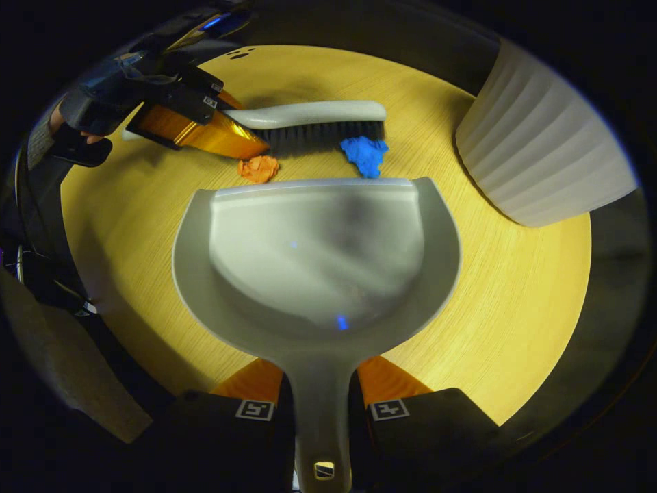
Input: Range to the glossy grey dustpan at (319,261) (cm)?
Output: 17.4cm
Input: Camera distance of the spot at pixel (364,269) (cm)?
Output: 17.1cm
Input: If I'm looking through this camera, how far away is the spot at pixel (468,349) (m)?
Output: 0.169m
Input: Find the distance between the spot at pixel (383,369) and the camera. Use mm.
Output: 100mm
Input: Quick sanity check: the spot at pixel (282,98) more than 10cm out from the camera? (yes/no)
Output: Yes
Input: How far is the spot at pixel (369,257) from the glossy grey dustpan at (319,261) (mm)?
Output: 40mm
